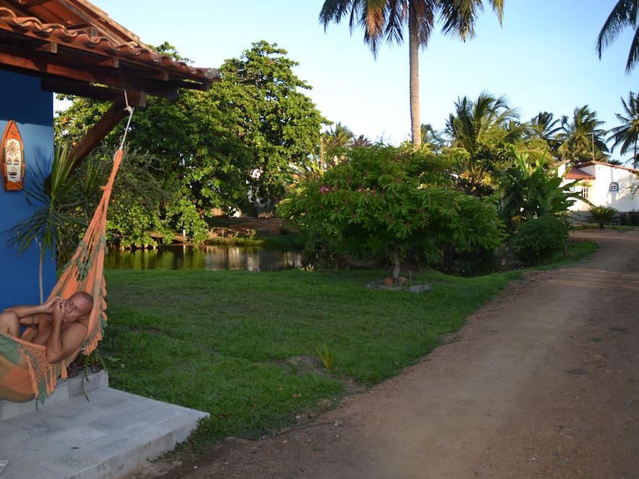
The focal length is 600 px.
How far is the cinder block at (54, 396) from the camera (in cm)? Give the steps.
Edge pixels: (35, 403), (69, 390)
Actual span ≈ 24.9 cm
Span in pixels = sqrt((69 - 35)^2 + (403 - 390)^2) = 36 px
Distance from the camera = focal length * actual span / span in pixels = 600 * 24.9 / 36 = 415.0 cm
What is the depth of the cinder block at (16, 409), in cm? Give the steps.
Edge pixels: (0, 410), (35, 409)
Actual span ≈ 23.3 cm
Span in pixels = sqrt((35 - 0)^2 + (410 - 409)^2) = 35 px
Distance from the camera = focal length * actual span / span in pixels = 600 * 23.3 / 35 = 399.4 cm
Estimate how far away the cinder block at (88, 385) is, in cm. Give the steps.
Edge pixels: (69, 387), (108, 378)
Actual span ≈ 29.6 cm
Span in pixels = sqrt((108 - 69)^2 + (387 - 378)^2) = 40 px
Distance from the camera = focal length * actual span / span in pixels = 600 * 29.6 / 40 = 444.0 cm
